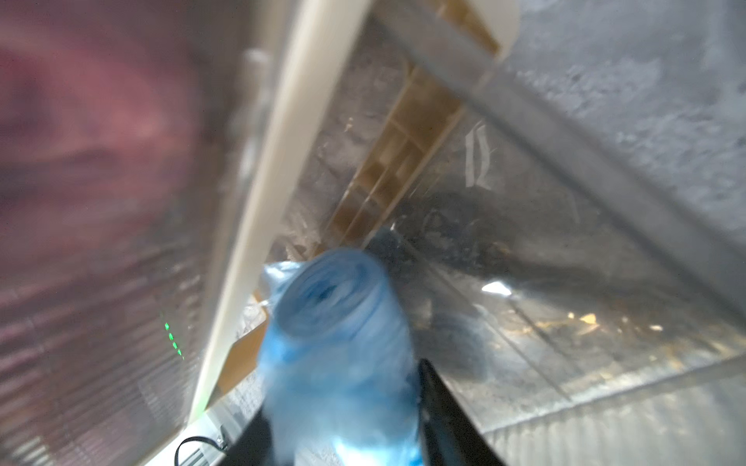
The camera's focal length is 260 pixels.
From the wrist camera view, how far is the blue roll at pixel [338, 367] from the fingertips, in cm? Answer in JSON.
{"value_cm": 2.0}
